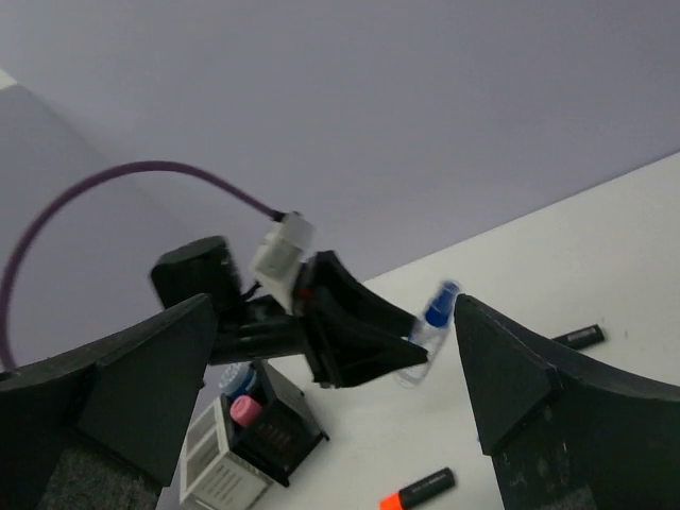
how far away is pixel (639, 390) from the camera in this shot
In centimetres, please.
6.5

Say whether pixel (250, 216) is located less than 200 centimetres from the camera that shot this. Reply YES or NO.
YES

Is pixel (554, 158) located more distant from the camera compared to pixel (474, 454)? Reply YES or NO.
YES

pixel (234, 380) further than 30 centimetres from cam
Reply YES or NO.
YES

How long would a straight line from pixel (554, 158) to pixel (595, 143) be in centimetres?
6.4

